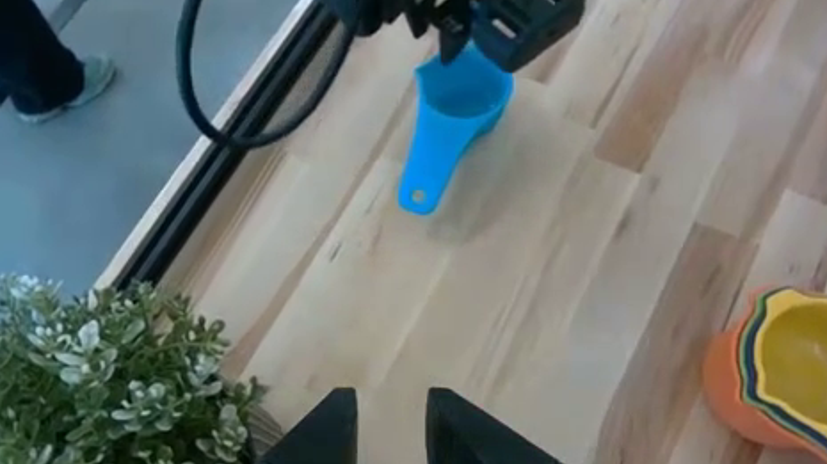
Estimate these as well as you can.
the yellow cup at (806, 367) offset left or right of the fingertips:
right: 10.1 inches
camera-to-yellow cup at (806, 367) distance:
13.0 inches
